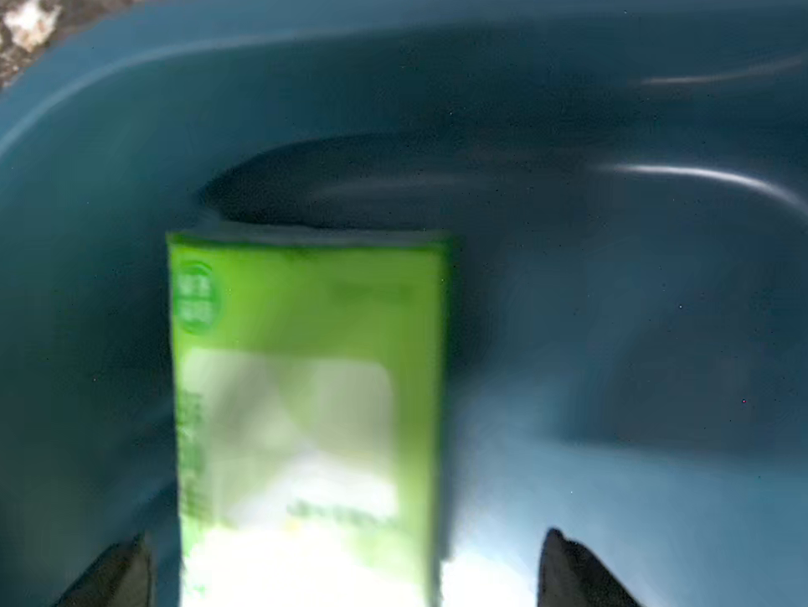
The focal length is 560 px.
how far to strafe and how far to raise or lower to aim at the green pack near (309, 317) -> left: 0.6 centimetres / up: 3.5 centimetres
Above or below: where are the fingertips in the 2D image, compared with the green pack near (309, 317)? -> below
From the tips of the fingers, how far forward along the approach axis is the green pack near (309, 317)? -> approximately 1.7 centimetres
